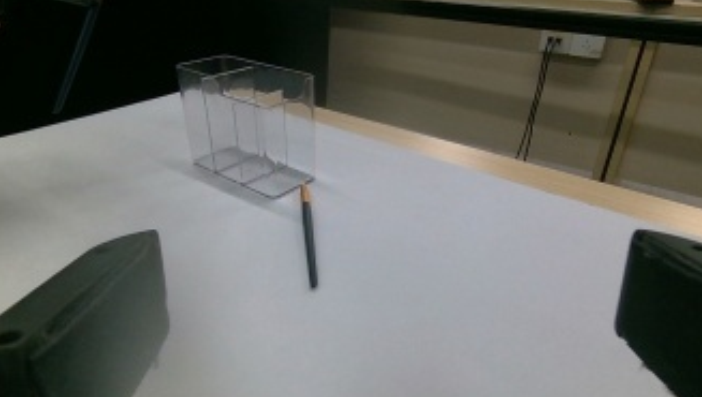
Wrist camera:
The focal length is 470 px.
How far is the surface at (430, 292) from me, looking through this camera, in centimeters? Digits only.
30.8
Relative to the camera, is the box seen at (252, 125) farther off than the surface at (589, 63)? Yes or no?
no
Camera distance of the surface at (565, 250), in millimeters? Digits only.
352
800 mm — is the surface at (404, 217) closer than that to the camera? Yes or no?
yes
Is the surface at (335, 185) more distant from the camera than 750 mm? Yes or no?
no
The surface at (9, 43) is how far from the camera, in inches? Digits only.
34.4
